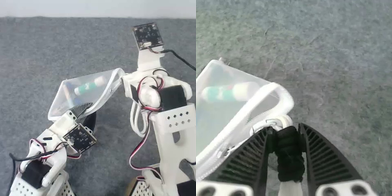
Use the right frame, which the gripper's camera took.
Along the camera's viewing axis, the point at (391, 155) is 272 mm out.
The point at (257, 68) has a depth from the camera of 323 mm.
The estimated depth of the point at (373, 76) from the camera is 307 mm.
From the viewpoint of this photo, the point at (206, 119) is 307 mm away.
When the point at (389, 164) and the point at (222, 70) are compared by camera distance, the farther is the point at (222, 70).
Seen from the camera, the point at (210, 132) lies at a depth of 301 mm.
The vector from the point at (257, 68) to the point at (373, 76) has a length of 199 mm.
